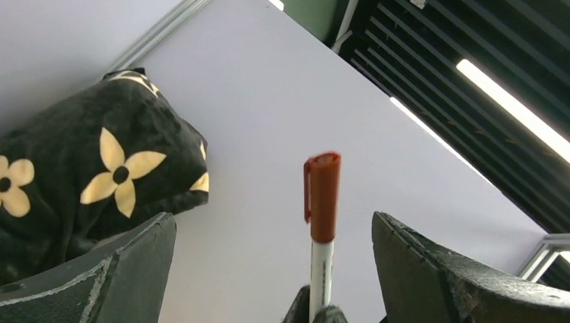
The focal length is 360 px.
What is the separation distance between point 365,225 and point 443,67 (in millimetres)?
1997

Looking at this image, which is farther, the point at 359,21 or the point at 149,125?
the point at 359,21

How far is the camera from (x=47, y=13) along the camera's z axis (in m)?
0.647

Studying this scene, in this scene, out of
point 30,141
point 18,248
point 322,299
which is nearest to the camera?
point 322,299

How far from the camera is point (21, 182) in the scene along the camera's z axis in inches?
22.69

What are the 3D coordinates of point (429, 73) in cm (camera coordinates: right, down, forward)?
(100.9, -61.9, 255.6)

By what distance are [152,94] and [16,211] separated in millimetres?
326

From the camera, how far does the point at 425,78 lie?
2.622m

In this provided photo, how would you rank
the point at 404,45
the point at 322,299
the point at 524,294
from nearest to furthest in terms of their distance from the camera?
the point at 524,294 → the point at 322,299 → the point at 404,45

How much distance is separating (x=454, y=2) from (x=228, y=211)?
194.7cm

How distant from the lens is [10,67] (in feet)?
2.171

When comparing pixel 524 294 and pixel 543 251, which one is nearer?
pixel 524 294

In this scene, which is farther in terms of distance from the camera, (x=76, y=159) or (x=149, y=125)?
(x=149, y=125)

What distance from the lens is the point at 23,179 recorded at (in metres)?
0.579

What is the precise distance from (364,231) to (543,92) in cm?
187.8

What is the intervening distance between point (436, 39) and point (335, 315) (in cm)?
247.1

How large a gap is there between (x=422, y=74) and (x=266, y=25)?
1.998 meters

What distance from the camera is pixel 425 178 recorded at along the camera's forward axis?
0.844 meters

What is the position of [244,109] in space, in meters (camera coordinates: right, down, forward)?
(-0.098, -0.125, 0.864)

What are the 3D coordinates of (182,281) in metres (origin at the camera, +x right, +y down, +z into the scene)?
(-0.228, 0.267, 0.775)

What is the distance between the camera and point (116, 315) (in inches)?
3.62

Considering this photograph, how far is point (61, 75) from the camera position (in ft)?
2.527

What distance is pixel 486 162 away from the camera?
9.237 ft
